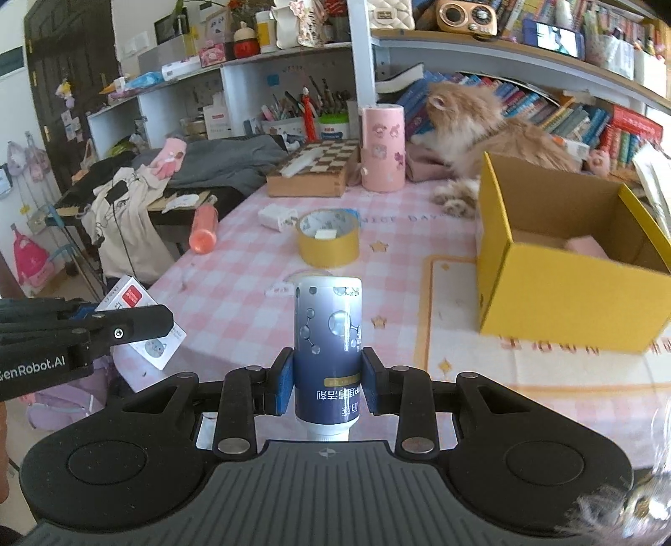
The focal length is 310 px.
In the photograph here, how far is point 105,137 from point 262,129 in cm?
79.9

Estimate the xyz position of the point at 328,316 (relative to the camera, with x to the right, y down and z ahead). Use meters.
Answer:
(0.001, 0.015, 0.123)

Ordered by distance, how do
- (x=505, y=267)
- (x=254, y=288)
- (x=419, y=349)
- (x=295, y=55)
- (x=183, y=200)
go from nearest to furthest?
1. (x=505, y=267)
2. (x=419, y=349)
3. (x=254, y=288)
4. (x=183, y=200)
5. (x=295, y=55)

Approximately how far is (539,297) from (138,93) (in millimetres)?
1217

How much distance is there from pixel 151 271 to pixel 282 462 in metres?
0.795

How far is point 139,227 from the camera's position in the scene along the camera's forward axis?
0.643m

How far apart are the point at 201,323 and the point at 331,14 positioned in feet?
2.537

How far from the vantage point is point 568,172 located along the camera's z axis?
31.1 cm

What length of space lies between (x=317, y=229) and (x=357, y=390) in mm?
342

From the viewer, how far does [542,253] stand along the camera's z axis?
20.2cm

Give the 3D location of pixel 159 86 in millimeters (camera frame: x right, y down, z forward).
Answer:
(-559, -656, 810)

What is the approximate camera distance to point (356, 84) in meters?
0.599

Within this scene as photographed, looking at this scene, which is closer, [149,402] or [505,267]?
[149,402]

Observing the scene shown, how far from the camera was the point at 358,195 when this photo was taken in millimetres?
565

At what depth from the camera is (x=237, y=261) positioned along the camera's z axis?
42.9 centimetres

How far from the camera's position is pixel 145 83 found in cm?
80.5

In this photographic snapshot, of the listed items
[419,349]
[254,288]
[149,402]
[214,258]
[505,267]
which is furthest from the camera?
[214,258]

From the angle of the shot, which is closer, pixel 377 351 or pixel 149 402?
pixel 149 402

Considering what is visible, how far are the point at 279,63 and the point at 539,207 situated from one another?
3.021 feet

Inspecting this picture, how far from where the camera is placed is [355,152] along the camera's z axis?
66.8 cm

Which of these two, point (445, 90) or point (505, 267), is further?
point (445, 90)

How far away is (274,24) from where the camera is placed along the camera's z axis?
598mm

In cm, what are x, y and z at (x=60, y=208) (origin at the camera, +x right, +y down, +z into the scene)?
(-93.2, -25.1, 79.5)
